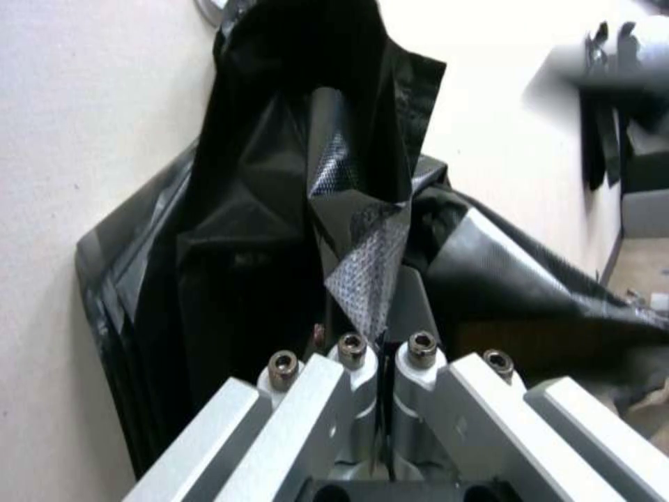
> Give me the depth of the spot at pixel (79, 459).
8 inches
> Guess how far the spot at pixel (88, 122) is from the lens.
8 inches
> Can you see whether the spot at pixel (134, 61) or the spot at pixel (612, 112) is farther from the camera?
The spot at pixel (612, 112)
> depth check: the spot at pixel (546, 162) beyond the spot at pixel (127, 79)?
Yes
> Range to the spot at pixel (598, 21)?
48 inches
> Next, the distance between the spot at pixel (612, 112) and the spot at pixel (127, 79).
56 inches
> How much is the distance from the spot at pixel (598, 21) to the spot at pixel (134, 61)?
61 inches
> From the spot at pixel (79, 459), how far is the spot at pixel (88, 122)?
6 inches
